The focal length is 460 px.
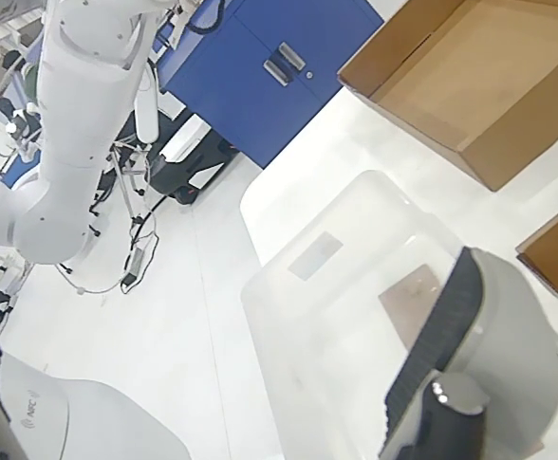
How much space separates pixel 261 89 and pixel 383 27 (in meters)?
0.92

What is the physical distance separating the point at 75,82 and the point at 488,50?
488mm

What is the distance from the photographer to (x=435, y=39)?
69.9 centimetres

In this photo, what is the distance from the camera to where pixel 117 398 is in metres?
0.45

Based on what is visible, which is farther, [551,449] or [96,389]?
[96,389]

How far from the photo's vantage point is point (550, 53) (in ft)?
1.77

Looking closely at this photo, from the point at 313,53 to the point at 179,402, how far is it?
1377mm

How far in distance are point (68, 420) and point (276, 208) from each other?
0.45 m

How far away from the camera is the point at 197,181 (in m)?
2.77

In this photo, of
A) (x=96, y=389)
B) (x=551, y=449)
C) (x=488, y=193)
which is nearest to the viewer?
(x=551, y=449)

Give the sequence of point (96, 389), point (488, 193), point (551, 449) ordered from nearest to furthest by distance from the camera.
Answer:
point (551, 449) < point (96, 389) < point (488, 193)

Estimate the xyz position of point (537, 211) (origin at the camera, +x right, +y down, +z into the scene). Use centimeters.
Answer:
(22.5, -1.7, 44.5)

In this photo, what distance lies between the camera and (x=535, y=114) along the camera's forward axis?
45.2cm

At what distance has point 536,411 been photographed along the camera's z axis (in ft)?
0.28

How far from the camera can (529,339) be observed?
0.288 ft

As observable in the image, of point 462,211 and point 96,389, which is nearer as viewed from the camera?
point 96,389

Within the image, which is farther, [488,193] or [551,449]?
[488,193]

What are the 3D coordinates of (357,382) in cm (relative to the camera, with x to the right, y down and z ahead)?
(7.8, 14.6, 45.6)

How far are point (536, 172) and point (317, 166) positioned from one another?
0.30m

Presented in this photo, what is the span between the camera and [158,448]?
17.49 inches

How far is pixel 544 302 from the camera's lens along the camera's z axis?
1.298 feet

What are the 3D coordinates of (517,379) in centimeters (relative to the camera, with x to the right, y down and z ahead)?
(4.1, 2.6, 8.6)

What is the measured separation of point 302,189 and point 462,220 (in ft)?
0.85
